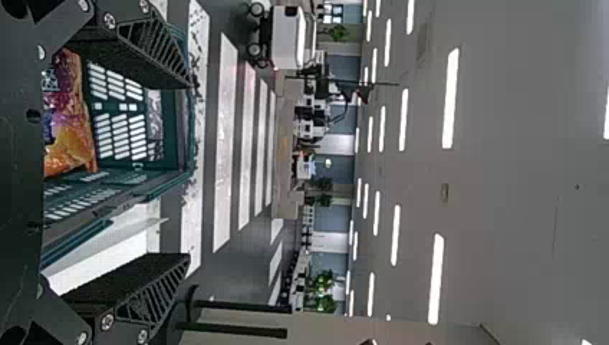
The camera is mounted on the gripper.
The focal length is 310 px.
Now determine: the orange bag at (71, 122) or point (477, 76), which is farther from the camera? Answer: point (477, 76)
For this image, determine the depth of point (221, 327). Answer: 2.33 meters
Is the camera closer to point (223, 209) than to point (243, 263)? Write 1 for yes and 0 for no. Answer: 1
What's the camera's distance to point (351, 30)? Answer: 13.17 meters
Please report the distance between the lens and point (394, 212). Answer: 6.75 meters
